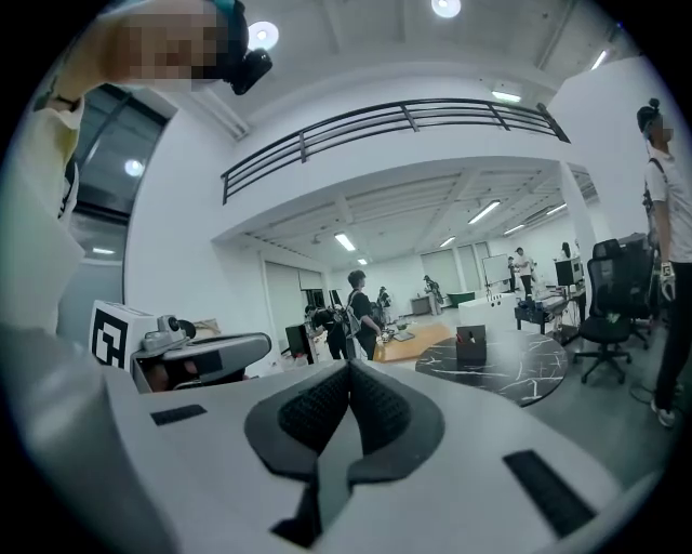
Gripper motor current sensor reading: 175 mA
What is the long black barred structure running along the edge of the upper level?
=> A railing
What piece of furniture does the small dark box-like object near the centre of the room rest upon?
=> The small dark box-like object is on the round table with the black marbled top.
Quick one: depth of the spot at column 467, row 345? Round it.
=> Depth: 77 cm.
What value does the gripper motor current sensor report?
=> 175 mA
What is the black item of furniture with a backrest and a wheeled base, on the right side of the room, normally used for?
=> Sitting
